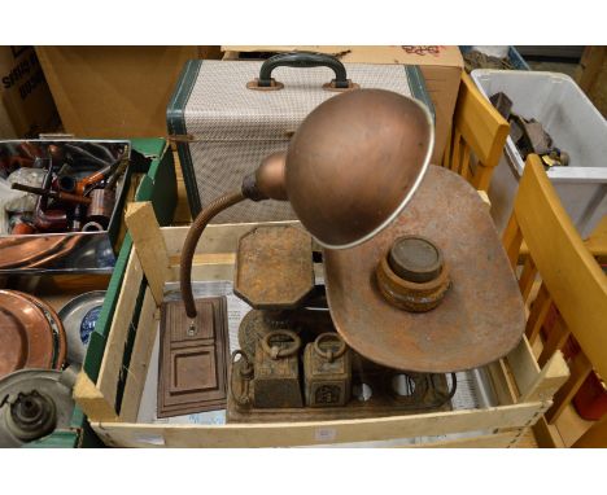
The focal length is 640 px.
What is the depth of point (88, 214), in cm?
106.8
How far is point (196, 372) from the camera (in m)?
0.933
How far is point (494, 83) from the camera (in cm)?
126.3
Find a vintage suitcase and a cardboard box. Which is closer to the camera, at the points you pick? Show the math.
Vintage suitcase: at (258, 117), depth ≈ 95.8 cm
Cardboard box: at (422, 56), depth ≈ 111.9 cm
Depths: 95.8 < 111.9
Closer: vintage suitcase
